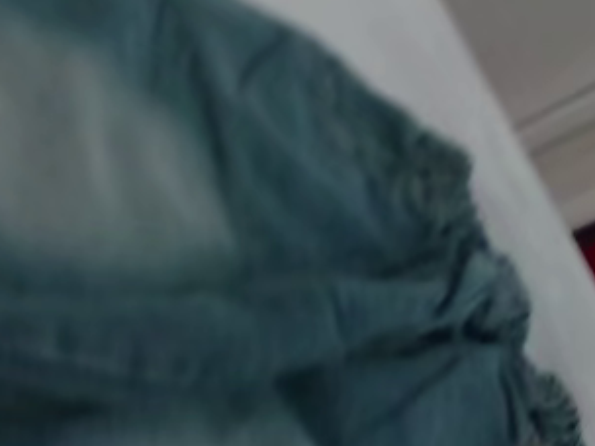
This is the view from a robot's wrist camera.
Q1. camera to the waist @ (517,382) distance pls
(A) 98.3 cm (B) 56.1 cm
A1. (B) 56.1 cm

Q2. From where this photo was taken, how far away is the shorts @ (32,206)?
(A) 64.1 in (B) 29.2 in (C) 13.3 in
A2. (C) 13.3 in

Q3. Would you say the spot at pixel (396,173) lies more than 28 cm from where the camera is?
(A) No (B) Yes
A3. (B) Yes

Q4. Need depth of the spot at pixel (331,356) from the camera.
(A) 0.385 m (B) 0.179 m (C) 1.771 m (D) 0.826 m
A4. (A) 0.385 m

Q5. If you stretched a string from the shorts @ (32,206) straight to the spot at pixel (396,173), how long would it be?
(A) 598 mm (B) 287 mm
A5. (B) 287 mm

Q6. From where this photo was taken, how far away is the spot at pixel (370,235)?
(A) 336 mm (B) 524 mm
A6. (B) 524 mm

